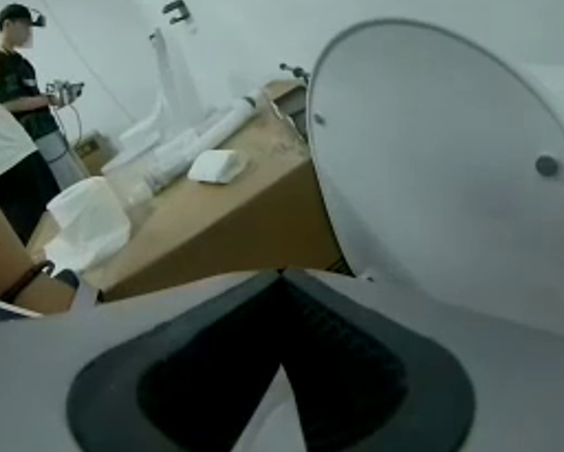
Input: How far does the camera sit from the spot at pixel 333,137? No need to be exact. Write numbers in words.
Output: Four hundred two millimetres.
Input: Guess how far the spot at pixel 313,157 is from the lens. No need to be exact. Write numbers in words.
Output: Four hundred seventy-five millimetres.
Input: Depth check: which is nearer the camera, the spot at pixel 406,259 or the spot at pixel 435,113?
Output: The spot at pixel 435,113.
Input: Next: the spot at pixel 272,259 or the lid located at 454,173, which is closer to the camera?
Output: The lid located at 454,173.
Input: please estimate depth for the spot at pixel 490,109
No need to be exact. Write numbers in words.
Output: One hundred ninety-four millimetres.
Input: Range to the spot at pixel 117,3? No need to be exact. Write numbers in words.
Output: Two thousand seven hundred sixty millimetres.
